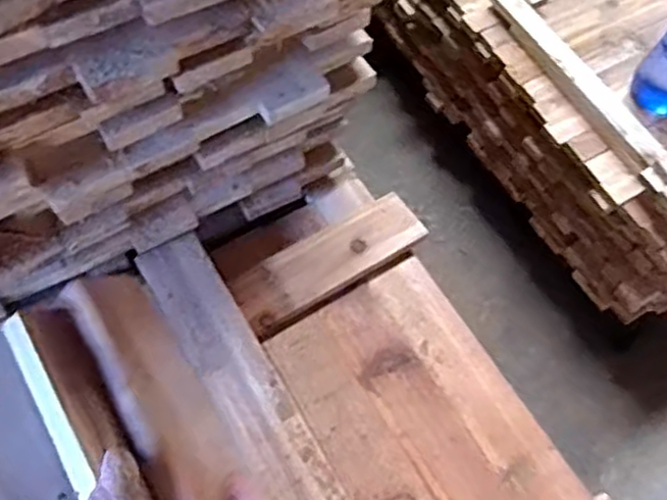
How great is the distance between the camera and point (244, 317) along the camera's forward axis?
674 millimetres

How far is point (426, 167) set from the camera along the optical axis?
1.629m

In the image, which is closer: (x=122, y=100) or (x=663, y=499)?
(x=122, y=100)

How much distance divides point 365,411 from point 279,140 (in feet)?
0.881

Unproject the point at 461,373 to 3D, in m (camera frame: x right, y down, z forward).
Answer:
(0.125, 0.119, 0.686)

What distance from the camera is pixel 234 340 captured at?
65.5cm

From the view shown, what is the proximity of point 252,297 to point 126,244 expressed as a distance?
130mm

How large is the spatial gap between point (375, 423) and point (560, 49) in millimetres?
774

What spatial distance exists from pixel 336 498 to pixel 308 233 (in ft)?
0.890

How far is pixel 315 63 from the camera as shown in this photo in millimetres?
607

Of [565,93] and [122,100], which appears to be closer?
[122,100]

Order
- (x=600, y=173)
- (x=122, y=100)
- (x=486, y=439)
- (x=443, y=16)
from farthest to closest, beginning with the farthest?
(x=443, y=16), (x=600, y=173), (x=486, y=439), (x=122, y=100)

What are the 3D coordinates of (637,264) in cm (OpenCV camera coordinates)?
(49.3, 2.3, 111.7)

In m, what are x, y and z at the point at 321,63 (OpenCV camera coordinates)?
(-0.010, -0.168, 0.611)

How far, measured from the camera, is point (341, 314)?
70.6 cm

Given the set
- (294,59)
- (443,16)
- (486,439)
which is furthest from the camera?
(443,16)

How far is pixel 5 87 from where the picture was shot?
1.472 feet

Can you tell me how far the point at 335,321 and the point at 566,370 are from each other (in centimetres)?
85.8

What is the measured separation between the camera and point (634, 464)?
1269 mm

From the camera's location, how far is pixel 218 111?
582 mm

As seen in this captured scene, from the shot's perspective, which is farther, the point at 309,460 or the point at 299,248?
the point at 299,248

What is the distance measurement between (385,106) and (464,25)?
522mm

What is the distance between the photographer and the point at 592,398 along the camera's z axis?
136.9 cm
